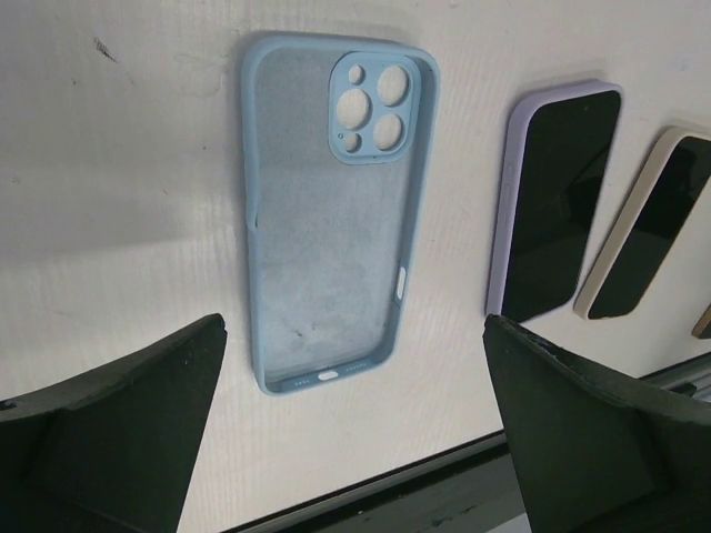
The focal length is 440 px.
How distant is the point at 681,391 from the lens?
1.827 feet

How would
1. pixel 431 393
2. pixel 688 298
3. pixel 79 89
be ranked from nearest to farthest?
pixel 79 89 → pixel 431 393 → pixel 688 298

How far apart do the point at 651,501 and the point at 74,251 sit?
178mm

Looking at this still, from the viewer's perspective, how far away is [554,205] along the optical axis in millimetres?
252

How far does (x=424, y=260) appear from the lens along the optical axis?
0.787 feet

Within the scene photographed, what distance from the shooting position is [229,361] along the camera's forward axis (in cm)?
21.1

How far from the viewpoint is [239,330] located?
0.674 ft

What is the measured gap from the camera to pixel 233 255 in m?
0.186

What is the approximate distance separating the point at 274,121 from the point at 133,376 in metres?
0.111

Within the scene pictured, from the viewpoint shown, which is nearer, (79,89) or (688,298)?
(79,89)

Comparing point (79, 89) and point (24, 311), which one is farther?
point (24, 311)

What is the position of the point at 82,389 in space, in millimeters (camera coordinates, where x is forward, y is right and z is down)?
(83, -53, 22)

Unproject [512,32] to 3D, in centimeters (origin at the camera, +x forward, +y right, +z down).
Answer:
(19.7, 7.1, -11.0)

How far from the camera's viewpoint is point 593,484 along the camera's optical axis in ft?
0.264

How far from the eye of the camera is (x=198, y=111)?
0.154 meters

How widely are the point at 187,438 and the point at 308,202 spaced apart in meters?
0.108

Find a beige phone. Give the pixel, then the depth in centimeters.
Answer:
(650,228), 31.4 centimeters

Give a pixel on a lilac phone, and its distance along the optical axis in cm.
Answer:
[552, 200], 24.9 cm

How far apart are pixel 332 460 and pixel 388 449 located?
0.046 m
